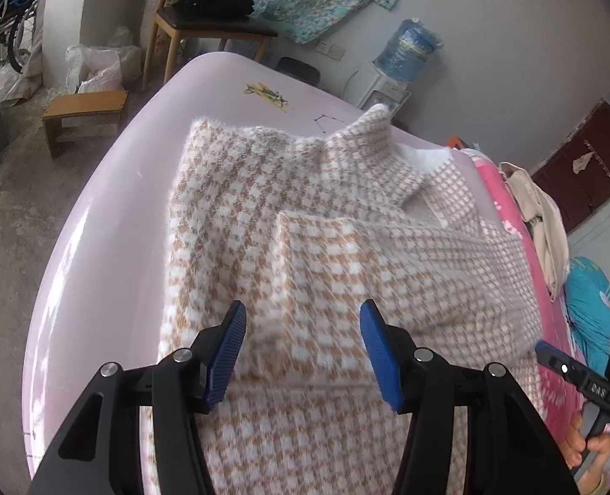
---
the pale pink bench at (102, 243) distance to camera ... 13 cm
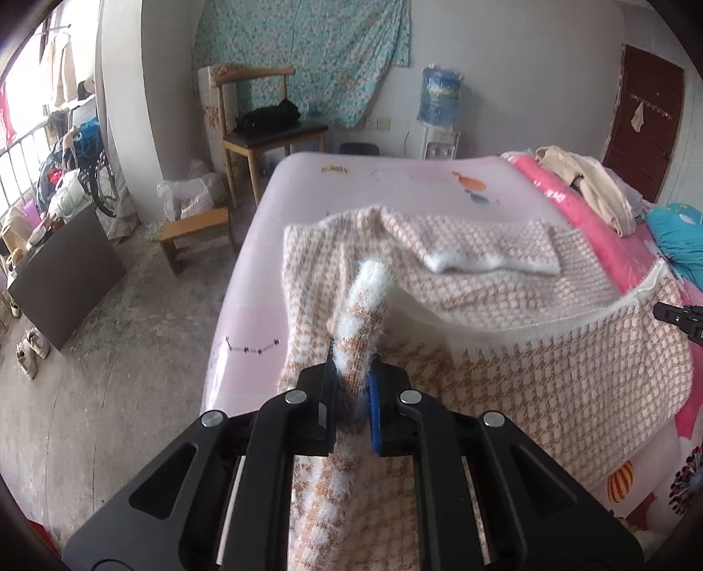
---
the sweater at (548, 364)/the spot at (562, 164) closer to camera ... the sweater at (548, 364)
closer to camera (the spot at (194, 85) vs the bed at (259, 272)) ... the bed at (259, 272)
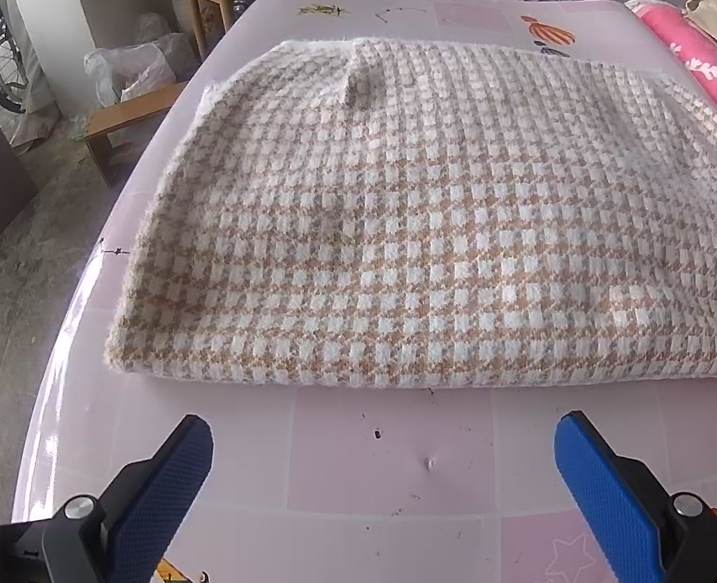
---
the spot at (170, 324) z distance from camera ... 21 cm
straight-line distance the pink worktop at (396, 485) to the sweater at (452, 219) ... 13 cm
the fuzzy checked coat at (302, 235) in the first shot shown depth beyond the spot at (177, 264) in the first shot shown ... 4 cm
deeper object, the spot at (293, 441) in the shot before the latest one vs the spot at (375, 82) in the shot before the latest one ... the spot at (375, 82) in the shot before the latest one
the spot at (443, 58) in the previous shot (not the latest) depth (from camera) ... 130 cm
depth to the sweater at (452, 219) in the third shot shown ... 22 cm
